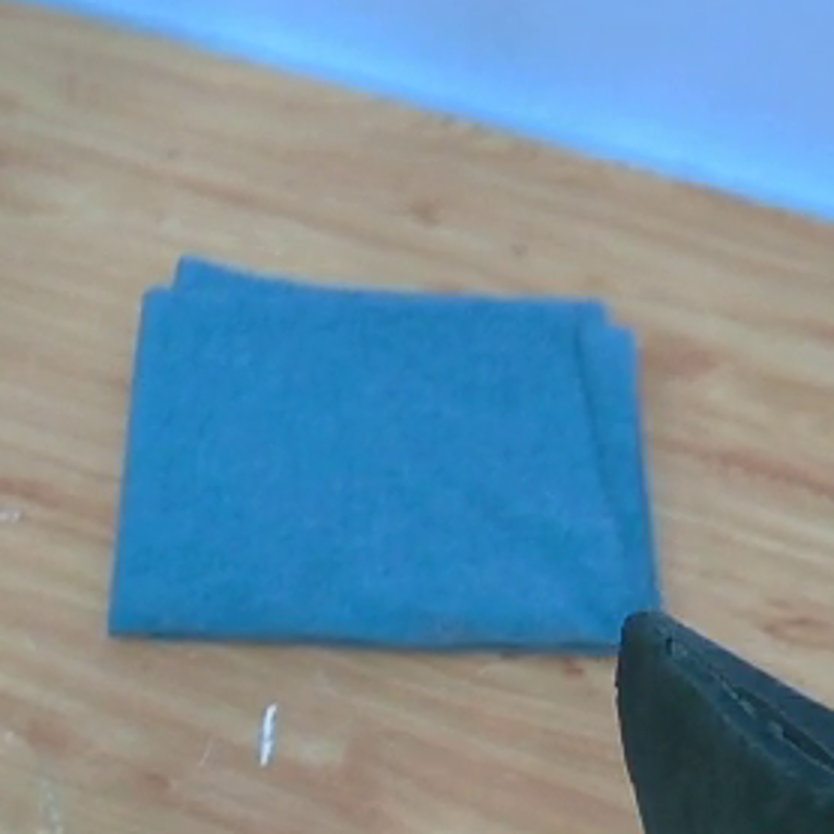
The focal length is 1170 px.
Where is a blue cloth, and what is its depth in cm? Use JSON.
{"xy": [367, 466], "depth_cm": 53.8}
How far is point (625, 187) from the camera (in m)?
0.682
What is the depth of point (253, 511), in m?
0.519
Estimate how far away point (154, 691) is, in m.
0.487
